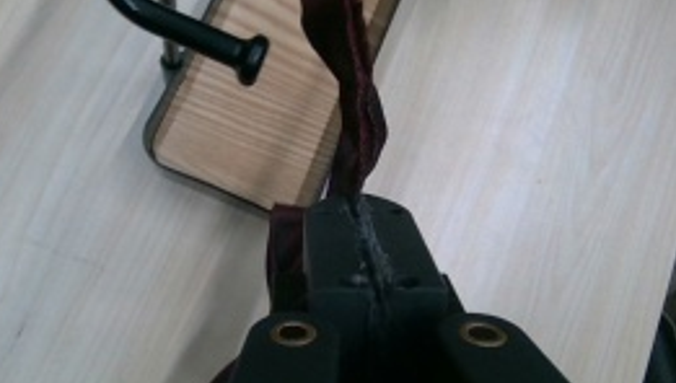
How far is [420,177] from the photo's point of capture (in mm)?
344

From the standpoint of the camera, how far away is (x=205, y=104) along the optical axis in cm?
31.6

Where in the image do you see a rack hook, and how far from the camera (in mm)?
(172, 14), 138 mm

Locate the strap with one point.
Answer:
(350, 65)

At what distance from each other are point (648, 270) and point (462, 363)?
346 mm

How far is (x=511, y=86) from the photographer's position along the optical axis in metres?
0.37

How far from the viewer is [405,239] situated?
3.91 inches

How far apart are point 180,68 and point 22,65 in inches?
3.74

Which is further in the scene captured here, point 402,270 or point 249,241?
point 249,241

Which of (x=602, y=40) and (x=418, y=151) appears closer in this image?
(x=418, y=151)

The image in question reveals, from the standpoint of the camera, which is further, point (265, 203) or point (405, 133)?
point (405, 133)

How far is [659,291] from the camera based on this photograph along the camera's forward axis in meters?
0.36

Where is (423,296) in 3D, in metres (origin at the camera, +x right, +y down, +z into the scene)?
(0.012, 0.015, 0.082)

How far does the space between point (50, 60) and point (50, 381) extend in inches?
7.01

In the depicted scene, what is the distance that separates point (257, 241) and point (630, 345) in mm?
235

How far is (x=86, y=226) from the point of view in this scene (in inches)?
11.80

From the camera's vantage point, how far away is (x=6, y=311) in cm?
28.4

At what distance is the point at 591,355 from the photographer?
34.4cm

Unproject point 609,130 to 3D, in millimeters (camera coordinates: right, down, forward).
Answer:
(176, -39, 377)
